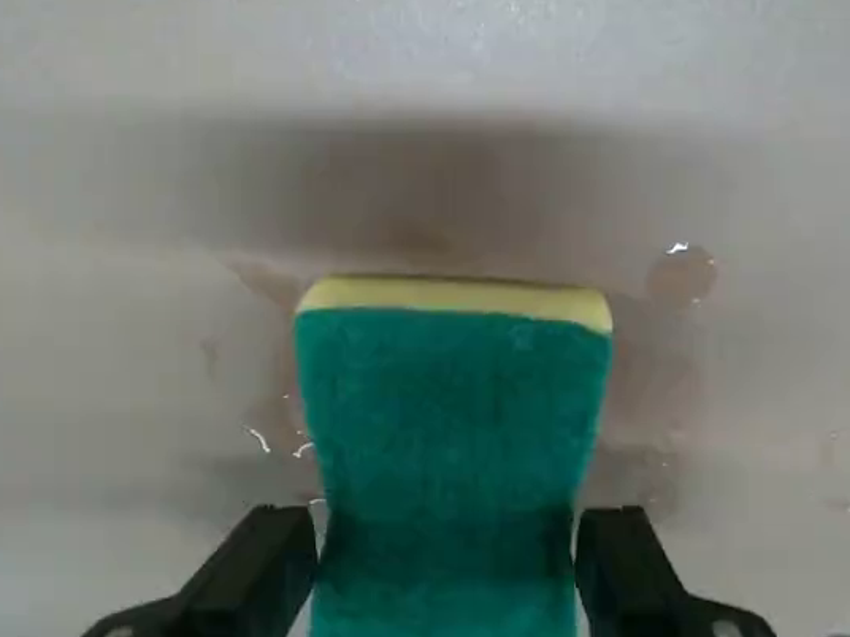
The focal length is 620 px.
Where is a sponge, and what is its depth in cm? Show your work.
Pixel: (451, 393)
Endpoints: (324, 478), (576, 491)
Size in pixels = sqrt((576 - 324)^2 + (491 - 478)^2) = 252 px
Actual size ≈ 5.5 cm
Depth = focal length * actual size / size in pixels = 620 * 5.5 / 252 = 13.5 cm
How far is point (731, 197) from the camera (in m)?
0.143
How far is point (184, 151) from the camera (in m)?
0.138
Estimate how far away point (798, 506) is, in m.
0.176
